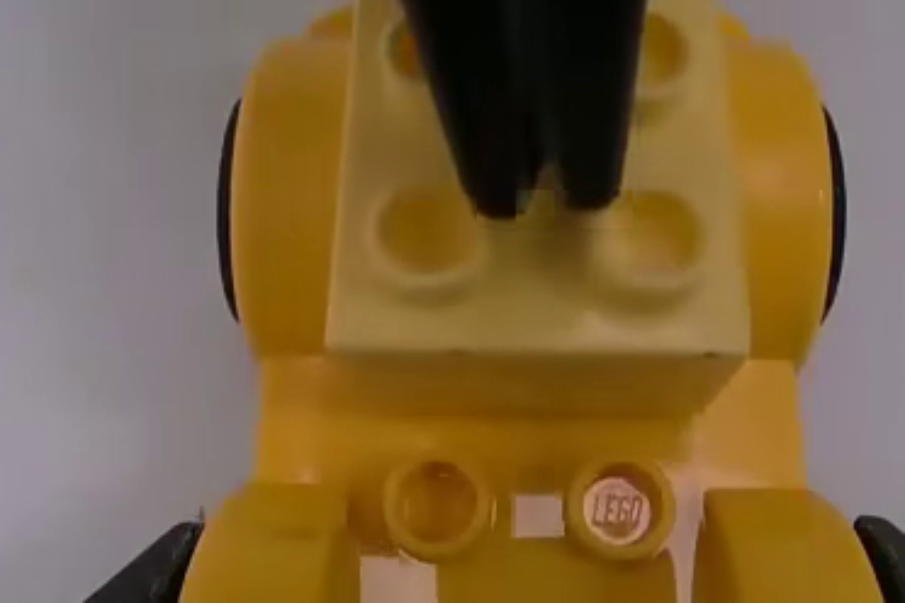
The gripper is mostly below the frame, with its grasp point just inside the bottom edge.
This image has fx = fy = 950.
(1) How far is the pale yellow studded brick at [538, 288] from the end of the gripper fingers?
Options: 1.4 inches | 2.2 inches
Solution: 1.4 inches
